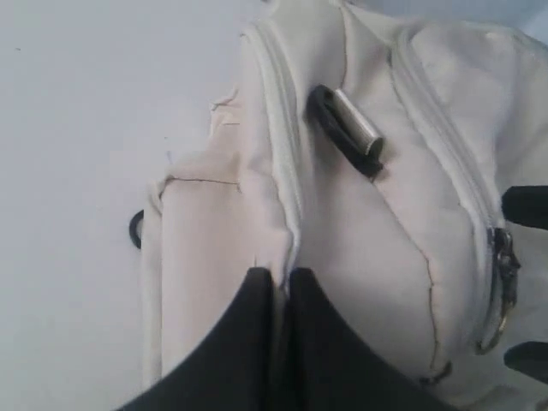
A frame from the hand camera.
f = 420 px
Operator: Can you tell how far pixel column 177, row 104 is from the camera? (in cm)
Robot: 37.9 cm.
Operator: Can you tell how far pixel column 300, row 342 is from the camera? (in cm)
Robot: 8.1 cm.
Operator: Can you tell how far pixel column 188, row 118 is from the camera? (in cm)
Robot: 37.6 cm.
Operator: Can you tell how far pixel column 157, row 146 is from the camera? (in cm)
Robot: 34.2 cm.
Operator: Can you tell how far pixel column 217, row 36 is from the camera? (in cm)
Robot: 46.4 cm.
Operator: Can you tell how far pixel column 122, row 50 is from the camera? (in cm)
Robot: 38.2 cm.
